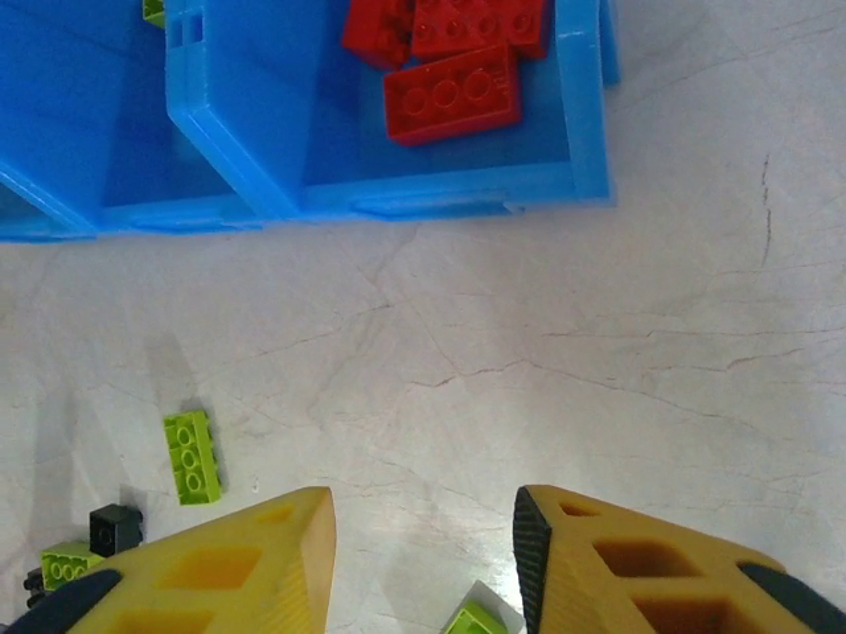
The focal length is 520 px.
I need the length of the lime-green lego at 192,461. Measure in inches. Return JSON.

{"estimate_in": 2.5}

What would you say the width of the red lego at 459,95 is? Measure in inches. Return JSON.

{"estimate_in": 1.4}

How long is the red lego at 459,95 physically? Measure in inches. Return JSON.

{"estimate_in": 2.6}

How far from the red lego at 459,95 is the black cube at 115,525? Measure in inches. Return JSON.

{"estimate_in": 14.8}

